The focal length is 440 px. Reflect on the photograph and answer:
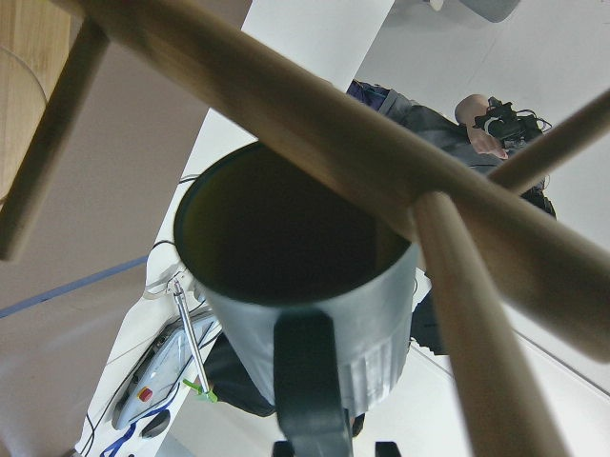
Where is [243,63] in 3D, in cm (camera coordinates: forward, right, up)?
(12.2, -1.7, 4.6)

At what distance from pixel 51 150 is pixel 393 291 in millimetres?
116

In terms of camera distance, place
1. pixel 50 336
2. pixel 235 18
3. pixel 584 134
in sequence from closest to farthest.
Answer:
pixel 584 134, pixel 235 18, pixel 50 336

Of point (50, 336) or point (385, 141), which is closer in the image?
point (385, 141)

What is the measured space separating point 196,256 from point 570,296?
0.330 feet

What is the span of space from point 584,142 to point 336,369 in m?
0.09

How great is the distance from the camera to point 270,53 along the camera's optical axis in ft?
0.41

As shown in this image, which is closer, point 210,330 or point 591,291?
point 591,291

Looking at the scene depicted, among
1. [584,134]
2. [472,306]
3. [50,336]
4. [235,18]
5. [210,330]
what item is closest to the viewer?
[472,306]

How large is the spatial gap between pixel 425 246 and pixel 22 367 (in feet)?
1.59

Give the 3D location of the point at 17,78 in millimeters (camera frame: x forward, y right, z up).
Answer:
(244, -159, 84)

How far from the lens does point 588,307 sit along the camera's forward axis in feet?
0.31

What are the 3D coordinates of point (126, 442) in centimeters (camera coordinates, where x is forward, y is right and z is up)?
(92.4, -37.4, -44.2)

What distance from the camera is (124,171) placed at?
1.280 feet

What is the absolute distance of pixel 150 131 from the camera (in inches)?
15.28

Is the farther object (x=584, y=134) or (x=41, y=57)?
(x=41, y=57)

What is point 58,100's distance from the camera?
0.14 metres

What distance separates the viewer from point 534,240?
3.87 inches

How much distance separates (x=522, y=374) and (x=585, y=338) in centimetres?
4.9

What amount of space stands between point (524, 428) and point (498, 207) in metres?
0.06

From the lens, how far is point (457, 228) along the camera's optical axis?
0.09m

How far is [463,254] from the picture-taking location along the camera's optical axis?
0.08 m

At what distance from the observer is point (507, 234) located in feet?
0.33
